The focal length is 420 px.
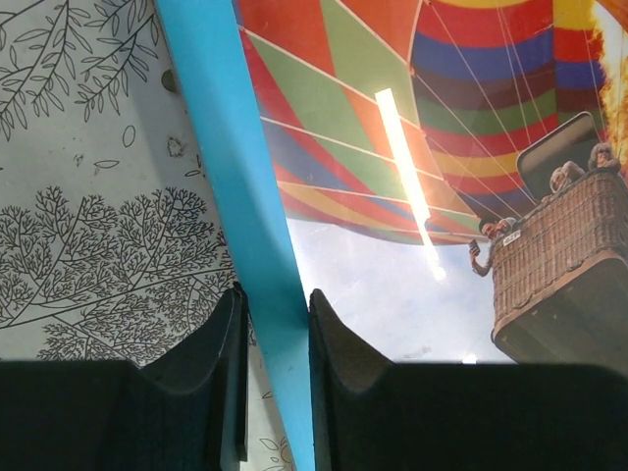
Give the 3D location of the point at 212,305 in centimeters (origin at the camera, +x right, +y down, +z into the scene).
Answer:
(-4.0, 2.8, 16.4)

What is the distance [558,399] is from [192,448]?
0.047m

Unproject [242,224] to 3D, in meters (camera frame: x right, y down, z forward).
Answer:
(-0.022, -0.003, 0.129)

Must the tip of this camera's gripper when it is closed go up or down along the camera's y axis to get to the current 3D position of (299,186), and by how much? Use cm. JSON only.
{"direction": "up", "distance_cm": 3.9}

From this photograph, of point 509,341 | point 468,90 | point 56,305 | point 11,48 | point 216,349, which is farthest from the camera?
point 509,341

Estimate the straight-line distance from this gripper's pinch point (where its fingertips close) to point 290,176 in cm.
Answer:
4.4

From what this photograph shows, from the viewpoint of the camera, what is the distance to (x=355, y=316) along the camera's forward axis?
0.592ft

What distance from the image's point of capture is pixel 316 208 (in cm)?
16.5

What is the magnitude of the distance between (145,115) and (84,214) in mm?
41

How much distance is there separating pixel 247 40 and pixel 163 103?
1.42 inches

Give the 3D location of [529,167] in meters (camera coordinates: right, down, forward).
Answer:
(0.093, -0.029, 0.189)

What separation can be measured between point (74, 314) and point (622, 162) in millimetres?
244

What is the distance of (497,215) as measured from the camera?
190 mm

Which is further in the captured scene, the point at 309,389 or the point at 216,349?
the point at 309,389

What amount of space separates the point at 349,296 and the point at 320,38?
100 mm

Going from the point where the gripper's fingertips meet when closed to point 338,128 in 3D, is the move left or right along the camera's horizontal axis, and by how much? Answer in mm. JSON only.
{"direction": "right", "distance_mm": 21}

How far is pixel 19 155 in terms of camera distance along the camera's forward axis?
0.432ft

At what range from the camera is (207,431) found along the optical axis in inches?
2.62

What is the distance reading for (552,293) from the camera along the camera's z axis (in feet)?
0.690

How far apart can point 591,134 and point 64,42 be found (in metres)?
0.212

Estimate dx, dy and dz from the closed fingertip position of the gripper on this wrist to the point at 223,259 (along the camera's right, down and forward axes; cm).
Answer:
(-2.3, -1.1, 1.2)

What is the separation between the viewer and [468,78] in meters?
0.169

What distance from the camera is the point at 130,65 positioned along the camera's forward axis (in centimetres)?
13.6

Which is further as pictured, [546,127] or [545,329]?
[545,329]

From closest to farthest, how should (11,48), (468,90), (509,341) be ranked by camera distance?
(11,48)
(468,90)
(509,341)

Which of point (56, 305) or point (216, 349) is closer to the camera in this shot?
point (216, 349)

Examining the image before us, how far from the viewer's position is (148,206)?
0.148 meters
